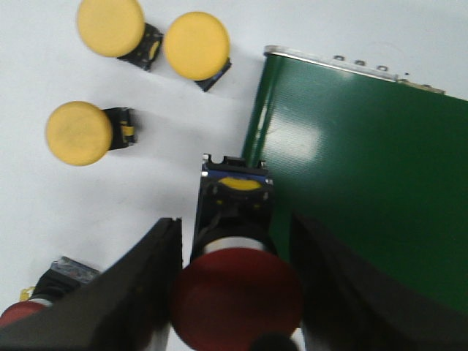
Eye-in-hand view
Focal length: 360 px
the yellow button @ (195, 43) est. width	37 millimetres
